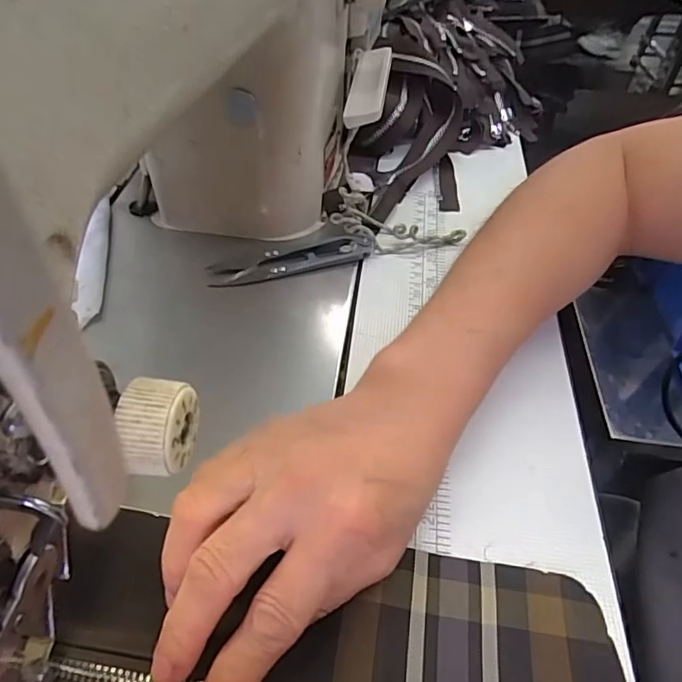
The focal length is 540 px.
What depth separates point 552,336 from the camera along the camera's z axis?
0.289 m

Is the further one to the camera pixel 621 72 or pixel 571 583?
pixel 621 72

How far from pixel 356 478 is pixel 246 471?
0.040 metres

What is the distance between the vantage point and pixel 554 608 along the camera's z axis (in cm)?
20.8

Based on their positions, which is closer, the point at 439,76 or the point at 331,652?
the point at 331,652

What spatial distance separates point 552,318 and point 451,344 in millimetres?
83

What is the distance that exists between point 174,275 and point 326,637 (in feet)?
0.699

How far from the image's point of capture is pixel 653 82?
235.4cm

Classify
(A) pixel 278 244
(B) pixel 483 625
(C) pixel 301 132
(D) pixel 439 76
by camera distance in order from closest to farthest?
(B) pixel 483 625 → (C) pixel 301 132 → (A) pixel 278 244 → (D) pixel 439 76

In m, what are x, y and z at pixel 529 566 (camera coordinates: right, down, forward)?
(0.077, 0.092, 0.219)

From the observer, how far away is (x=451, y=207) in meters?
0.390

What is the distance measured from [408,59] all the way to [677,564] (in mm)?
416

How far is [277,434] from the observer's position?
0.668 ft

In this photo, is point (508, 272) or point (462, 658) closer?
point (462, 658)

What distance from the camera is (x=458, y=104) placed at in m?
0.431

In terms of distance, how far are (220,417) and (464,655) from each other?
0.598 feet

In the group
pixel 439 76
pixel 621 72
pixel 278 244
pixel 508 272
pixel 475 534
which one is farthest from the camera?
pixel 621 72

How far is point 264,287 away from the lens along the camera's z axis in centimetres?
32.6

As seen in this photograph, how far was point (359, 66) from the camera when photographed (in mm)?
385

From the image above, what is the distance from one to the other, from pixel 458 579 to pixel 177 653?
0.108 metres

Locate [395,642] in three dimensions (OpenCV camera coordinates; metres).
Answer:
(0.020, 0.111, 0.197)

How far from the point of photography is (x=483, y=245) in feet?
0.903

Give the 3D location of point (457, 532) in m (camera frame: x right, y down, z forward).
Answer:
(0.050, 0.081, 0.229)
